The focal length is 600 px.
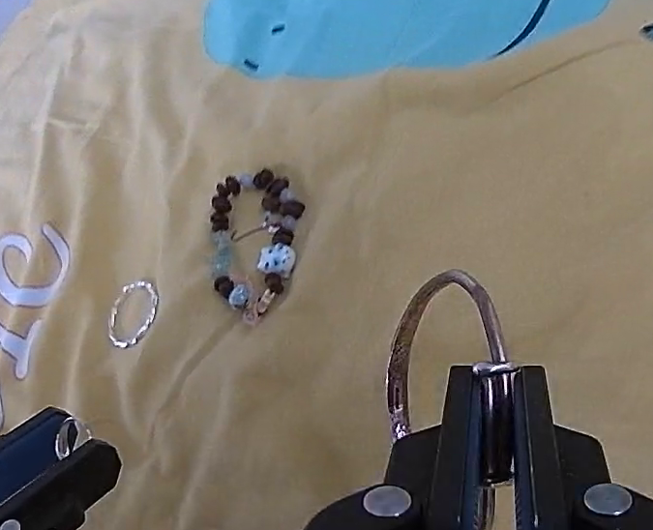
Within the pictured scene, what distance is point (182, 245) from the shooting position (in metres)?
0.313

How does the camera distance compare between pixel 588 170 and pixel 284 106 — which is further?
pixel 284 106

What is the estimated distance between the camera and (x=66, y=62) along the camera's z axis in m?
0.515

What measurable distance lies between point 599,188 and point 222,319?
0.177m

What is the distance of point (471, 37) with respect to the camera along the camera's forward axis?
0.297 meters

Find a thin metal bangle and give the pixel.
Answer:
(446, 337)

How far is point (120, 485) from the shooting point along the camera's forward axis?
0.847 ft

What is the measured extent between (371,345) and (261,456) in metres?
0.065

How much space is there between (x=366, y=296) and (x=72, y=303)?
0.616 ft

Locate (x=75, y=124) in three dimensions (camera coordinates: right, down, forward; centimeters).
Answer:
(-20.2, -10.3, 43.2)

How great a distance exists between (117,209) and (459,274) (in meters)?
0.226

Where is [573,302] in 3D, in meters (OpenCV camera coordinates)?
(0.089, 0.014, 0.204)

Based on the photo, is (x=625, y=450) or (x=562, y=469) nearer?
(x=562, y=469)

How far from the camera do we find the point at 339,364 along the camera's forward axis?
0.784ft

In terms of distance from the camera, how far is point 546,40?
0.266 m

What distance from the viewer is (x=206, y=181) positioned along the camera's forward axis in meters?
0.326

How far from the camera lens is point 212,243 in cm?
30.3

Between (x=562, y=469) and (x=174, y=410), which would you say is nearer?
(x=562, y=469)
